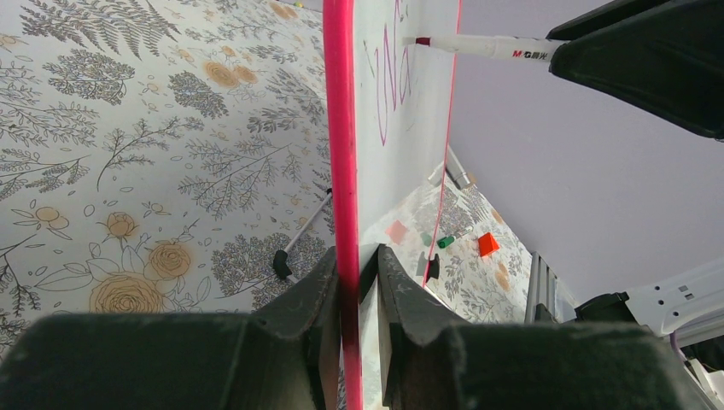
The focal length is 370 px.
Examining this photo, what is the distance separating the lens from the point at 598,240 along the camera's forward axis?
798 mm

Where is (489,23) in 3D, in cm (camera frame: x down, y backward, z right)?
(-38.6, -75.8, 26.2)

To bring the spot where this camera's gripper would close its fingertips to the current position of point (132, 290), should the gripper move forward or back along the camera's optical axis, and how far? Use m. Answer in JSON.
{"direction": "forward", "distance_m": 0.079}

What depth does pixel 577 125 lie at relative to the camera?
747 mm

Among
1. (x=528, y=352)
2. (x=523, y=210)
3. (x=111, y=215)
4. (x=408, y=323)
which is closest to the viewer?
(x=528, y=352)

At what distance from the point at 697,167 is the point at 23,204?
0.96 metres

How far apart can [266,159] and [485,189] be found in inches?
24.08

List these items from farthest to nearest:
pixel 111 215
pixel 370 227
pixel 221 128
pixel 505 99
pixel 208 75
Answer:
pixel 505 99, pixel 208 75, pixel 221 128, pixel 111 215, pixel 370 227

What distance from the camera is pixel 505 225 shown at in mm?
815

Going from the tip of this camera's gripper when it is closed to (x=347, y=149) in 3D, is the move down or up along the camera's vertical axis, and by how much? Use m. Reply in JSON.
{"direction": "up", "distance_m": 0.034}

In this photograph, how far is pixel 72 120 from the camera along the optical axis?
0.867ft

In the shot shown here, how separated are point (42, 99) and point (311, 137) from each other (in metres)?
0.27

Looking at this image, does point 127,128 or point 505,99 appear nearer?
point 127,128

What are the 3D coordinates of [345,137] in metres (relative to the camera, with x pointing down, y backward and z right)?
(-0.018, -0.090, -0.005)

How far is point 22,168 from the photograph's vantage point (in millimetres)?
225

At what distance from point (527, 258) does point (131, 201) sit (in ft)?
2.47

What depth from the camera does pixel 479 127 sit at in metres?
0.82

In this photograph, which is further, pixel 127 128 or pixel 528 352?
pixel 127 128

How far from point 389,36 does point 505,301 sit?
55.8 centimetres

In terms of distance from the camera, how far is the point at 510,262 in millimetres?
700

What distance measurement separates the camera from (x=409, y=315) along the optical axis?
79mm

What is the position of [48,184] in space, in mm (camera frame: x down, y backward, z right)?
(-15, -229, -200)

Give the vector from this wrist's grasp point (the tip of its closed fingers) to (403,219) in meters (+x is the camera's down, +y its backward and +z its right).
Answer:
(-0.013, -0.039, 0.022)

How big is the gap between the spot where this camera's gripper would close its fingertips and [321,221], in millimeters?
247

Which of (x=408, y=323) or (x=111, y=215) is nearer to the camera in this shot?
(x=408, y=323)

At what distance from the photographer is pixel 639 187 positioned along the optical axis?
736 millimetres

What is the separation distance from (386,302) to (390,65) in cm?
8.3
